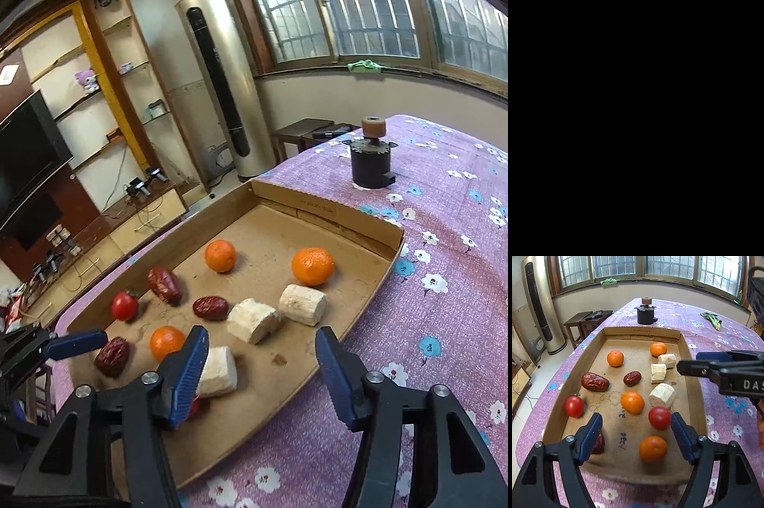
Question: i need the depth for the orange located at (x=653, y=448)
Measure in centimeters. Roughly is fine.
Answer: Approximately 12 cm.

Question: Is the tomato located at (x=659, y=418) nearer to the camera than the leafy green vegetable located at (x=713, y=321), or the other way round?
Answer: The tomato, it seems.

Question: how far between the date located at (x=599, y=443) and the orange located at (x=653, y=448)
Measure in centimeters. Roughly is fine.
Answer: 6 cm or so.

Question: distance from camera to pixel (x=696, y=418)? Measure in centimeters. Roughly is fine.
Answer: 16 cm, roughly.

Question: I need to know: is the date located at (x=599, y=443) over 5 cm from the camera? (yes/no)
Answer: Yes

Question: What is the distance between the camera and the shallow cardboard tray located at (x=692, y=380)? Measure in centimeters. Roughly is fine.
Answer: The depth is 19 cm.

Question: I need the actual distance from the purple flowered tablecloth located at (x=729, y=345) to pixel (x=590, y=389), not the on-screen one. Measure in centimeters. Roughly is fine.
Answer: I get 44 cm.

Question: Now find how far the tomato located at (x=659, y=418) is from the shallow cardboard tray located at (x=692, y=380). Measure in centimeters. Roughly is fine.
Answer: 10 cm

